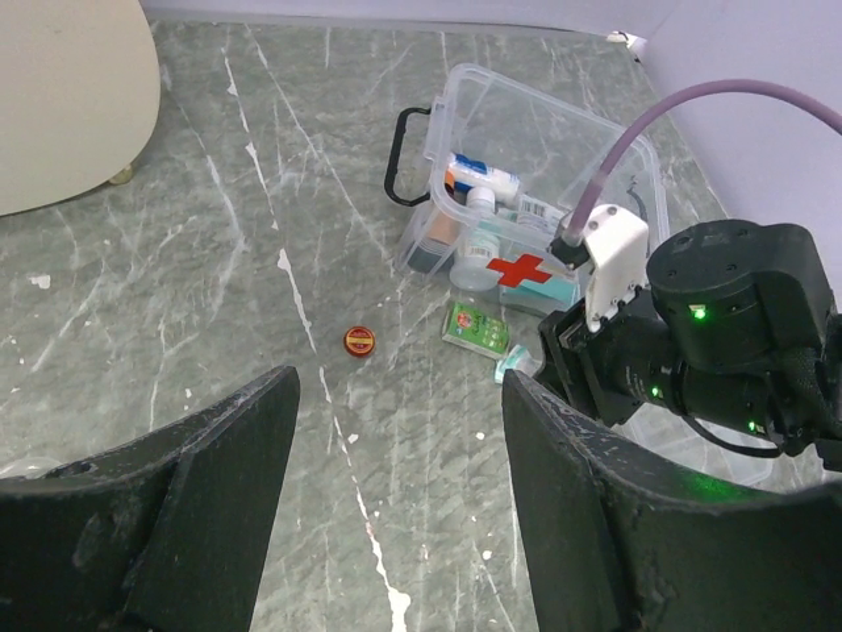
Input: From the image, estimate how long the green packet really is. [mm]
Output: 63 millimetres
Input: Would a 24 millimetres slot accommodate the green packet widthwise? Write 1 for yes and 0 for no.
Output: 0
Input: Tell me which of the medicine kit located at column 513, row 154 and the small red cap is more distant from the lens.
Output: The medicine kit
